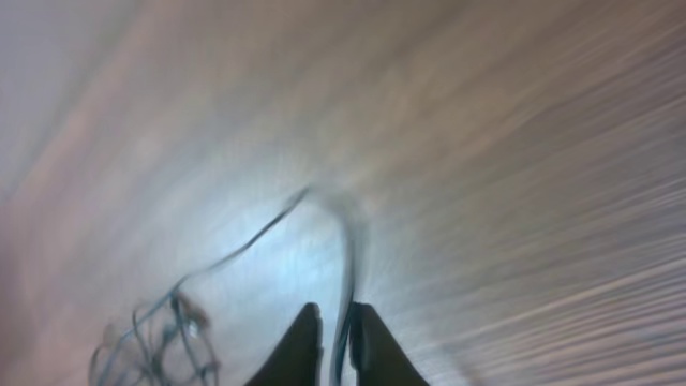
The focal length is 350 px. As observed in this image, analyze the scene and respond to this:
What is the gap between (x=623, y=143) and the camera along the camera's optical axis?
222 millimetres

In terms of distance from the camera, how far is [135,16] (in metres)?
0.459

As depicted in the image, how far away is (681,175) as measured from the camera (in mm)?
209

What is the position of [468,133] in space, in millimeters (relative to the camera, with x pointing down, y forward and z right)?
(-45, 266, 99)

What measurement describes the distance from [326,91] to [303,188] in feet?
0.307

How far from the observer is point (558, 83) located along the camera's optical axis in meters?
0.238

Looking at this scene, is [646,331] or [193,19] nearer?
[646,331]

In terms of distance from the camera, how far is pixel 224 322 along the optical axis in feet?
1.291

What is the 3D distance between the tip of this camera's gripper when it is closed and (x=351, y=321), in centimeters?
23.8

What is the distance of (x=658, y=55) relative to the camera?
0.213 metres

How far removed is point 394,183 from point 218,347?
0.935 ft

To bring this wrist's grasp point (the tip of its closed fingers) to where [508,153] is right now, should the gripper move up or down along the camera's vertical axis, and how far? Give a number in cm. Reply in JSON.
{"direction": "up", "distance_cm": 6.3}

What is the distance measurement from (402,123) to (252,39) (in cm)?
19.3

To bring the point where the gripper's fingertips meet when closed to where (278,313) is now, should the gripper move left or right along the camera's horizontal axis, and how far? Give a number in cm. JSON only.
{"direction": "left", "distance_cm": 6.3}

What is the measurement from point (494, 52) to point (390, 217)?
15.0 centimetres

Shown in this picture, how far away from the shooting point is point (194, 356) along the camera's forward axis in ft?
1.376

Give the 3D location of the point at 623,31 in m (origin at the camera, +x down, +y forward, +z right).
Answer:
(-0.103, 0.221, 0.182)

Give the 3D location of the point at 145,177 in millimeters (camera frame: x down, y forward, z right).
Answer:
(-19, 457, -257)

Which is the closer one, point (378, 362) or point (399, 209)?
point (378, 362)

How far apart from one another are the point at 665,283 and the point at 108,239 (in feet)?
2.002

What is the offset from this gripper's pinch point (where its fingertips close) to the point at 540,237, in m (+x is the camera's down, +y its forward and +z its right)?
(-0.003, 0.150, 0.143)

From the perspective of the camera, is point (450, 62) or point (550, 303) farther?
point (450, 62)

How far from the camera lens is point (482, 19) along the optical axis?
0.259m

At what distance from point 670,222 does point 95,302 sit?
0.668 metres

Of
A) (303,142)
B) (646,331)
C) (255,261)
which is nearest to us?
(646,331)

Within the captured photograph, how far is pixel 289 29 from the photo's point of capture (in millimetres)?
343

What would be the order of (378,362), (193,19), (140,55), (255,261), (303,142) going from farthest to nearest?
(140,55) → (193,19) → (255,261) → (303,142) → (378,362)
